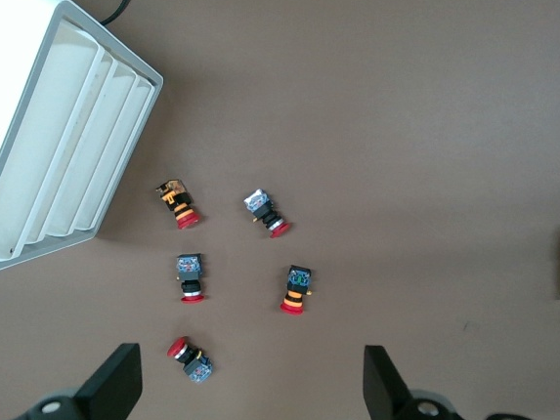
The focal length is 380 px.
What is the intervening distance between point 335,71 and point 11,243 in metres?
0.502

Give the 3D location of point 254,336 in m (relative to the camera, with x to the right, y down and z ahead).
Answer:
(-0.044, 0.219, 0.646)

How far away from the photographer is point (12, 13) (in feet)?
1.046

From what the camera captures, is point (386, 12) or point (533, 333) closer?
point (386, 12)

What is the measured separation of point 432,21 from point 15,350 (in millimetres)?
890

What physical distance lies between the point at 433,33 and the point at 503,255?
1.252 feet

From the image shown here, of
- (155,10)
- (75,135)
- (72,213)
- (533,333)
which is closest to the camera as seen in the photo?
(75,135)

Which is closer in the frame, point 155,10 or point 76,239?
point 76,239

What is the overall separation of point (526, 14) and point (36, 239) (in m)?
0.775

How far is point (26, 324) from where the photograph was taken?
640 millimetres

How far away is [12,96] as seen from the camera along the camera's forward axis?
323 millimetres

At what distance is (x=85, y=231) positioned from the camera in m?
0.587

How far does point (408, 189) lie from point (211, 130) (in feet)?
1.101

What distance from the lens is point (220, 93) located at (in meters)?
0.611

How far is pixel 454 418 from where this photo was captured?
10.3 centimetres

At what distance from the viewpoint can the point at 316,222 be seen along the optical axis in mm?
630

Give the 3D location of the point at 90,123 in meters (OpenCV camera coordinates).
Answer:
(-0.229, -0.104, 0.455)

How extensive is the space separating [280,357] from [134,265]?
0.297 m

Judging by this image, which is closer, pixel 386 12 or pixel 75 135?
pixel 75 135

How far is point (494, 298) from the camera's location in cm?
64.4

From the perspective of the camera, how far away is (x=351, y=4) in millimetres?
601

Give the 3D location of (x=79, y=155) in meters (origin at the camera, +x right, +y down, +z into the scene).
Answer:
(-0.252, -0.068, 0.473)

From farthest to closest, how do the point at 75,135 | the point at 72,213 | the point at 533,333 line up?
the point at 533,333 → the point at 72,213 → the point at 75,135
